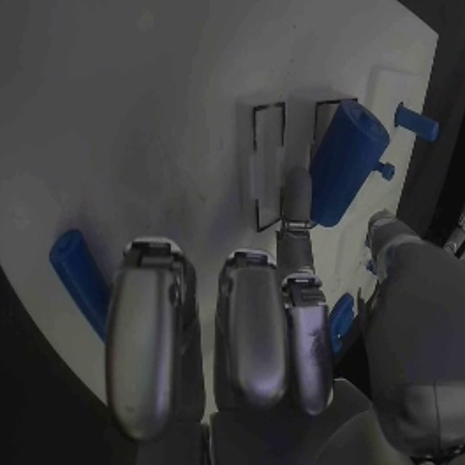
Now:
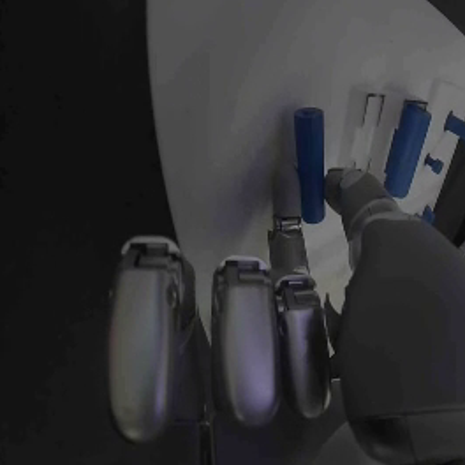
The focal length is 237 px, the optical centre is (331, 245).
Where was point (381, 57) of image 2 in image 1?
[275, 67]
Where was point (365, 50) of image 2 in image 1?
[244, 65]
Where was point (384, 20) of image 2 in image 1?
[272, 14]
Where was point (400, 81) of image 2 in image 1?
[316, 92]
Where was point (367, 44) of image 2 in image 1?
[245, 57]
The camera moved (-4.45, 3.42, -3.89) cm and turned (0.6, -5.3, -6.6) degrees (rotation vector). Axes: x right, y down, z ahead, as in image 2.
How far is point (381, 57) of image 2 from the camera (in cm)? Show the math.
Same point in image 1: (275, 67)
Lens distortion: too large to triangulate
Depth by eye ~ 14.3 cm
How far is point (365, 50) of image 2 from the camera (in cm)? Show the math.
Same point in image 1: (244, 65)
Lens distortion: too large to triangulate
Depth by eye ~ 13.1 cm
